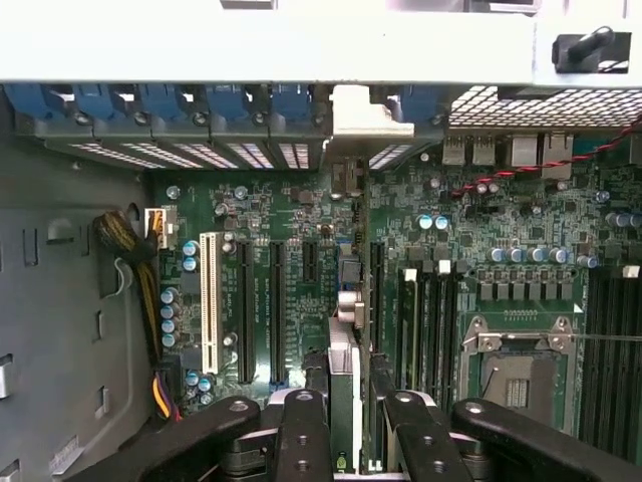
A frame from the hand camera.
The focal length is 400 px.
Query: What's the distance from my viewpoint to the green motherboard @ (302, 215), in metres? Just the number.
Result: 0.247
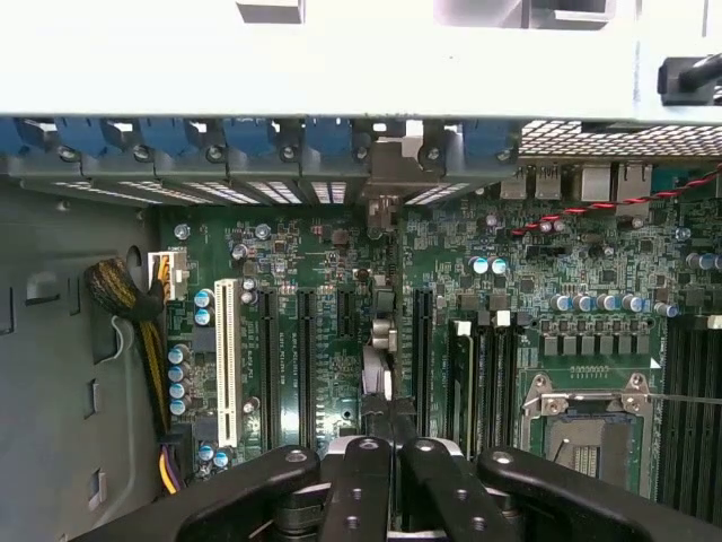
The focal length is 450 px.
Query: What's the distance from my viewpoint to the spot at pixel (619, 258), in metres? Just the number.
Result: 0.243
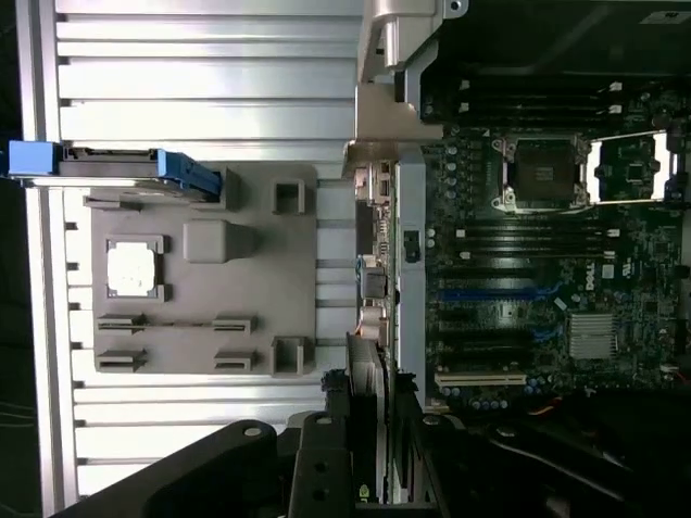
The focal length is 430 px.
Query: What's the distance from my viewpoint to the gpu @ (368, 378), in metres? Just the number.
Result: 0.144
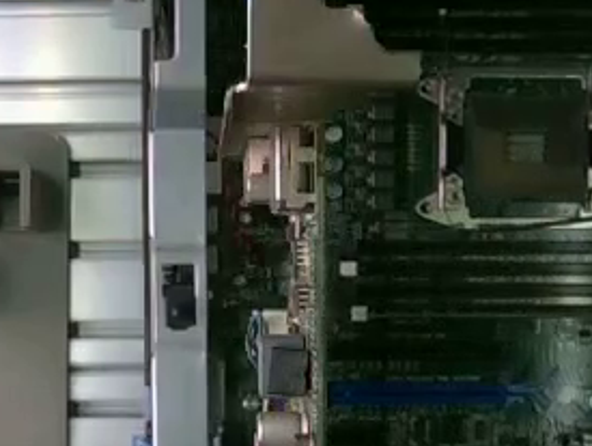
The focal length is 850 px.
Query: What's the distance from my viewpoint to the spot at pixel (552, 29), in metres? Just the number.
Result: 0.421
